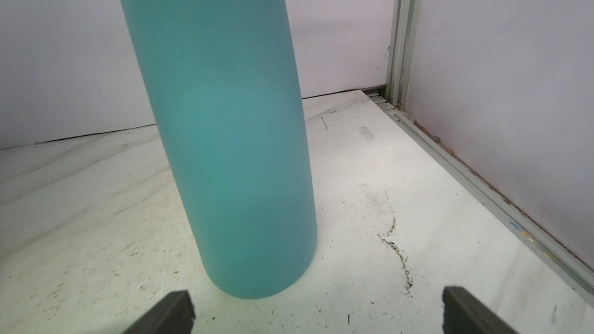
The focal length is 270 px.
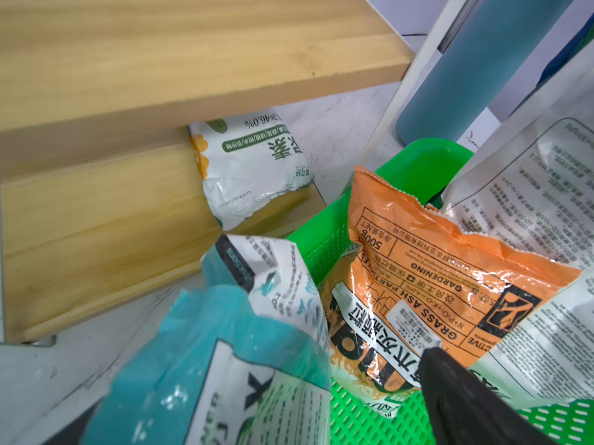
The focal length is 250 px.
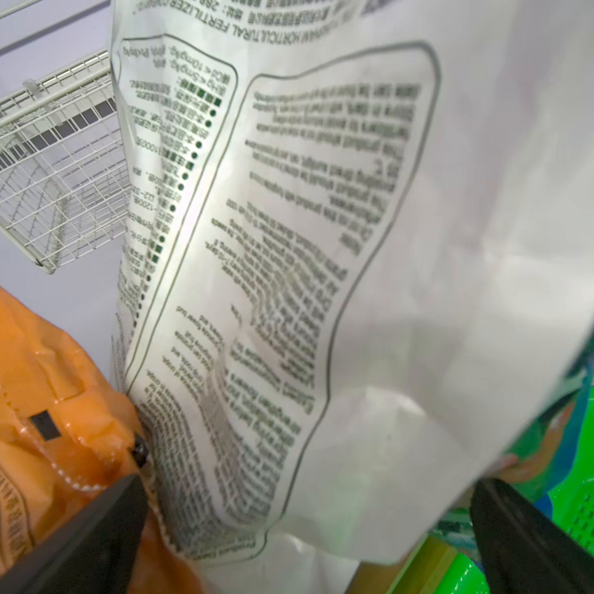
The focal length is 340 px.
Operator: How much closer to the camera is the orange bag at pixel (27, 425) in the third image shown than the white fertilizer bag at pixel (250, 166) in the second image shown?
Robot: 0.164 meters
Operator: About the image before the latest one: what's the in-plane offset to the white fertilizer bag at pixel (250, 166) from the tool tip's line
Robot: 0.057 meters to the left, then 0.016 meters up
